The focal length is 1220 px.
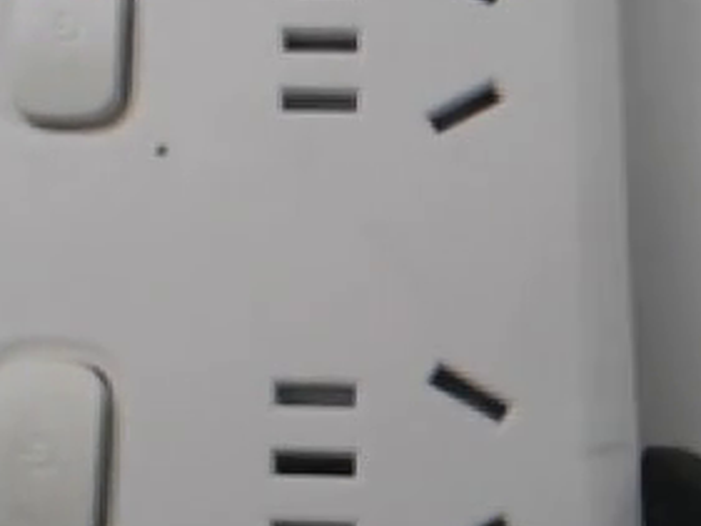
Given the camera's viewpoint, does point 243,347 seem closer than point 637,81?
Yes

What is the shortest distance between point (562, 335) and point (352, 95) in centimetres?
2.7

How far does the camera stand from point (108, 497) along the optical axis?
9.9 cm

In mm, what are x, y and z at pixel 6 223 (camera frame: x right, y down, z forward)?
(-29, -3, 103)

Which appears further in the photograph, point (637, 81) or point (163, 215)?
point (637, 81)

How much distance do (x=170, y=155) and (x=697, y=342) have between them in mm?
71

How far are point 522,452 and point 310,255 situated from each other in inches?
0.93

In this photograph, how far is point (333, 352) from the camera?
10.1 centimetres

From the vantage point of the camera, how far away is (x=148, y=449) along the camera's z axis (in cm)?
9.9

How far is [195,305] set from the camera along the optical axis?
0.102 m

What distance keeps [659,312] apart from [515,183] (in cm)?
4.7

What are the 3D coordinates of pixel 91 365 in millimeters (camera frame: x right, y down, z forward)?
(-21, 8, 100)

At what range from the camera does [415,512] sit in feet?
0.325

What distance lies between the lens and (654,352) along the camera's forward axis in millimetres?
145

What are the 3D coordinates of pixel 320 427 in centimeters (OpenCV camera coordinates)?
(-0.2, 1.3, 10.0)

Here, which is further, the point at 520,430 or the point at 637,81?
the point at 637,81

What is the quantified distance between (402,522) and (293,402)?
1.3cm

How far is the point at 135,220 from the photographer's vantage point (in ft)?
0.339

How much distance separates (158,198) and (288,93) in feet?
0.048

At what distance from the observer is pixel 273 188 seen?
4.10 inches

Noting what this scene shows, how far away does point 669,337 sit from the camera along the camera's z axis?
14.5cm
